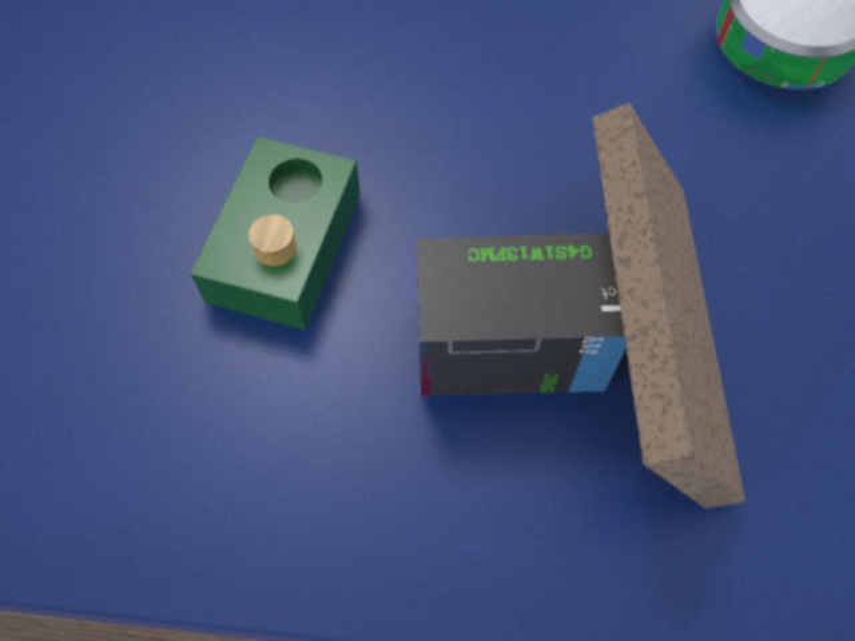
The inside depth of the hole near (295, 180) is 0.01 m.
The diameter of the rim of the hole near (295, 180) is 0.03 m.
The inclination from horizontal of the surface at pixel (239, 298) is 90°.
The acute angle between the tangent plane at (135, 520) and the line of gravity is 90°.
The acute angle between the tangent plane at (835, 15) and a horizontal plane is 0°.
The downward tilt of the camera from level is 63°.
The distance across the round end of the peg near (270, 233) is 0.02 m.
